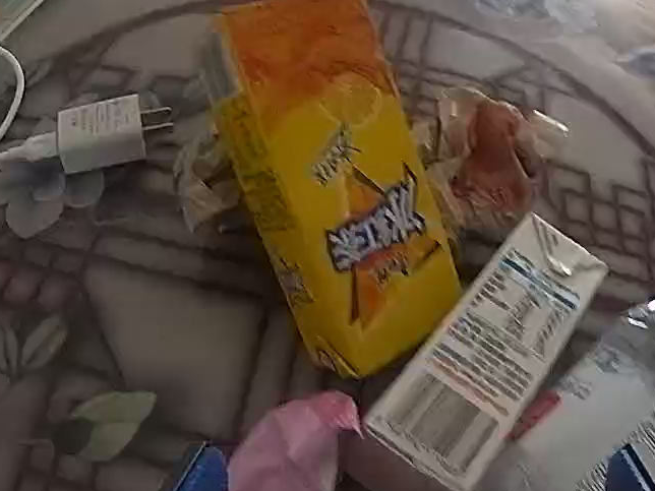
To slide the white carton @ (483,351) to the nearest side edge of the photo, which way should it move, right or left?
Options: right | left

right

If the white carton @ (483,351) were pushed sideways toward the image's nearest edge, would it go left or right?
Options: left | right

right

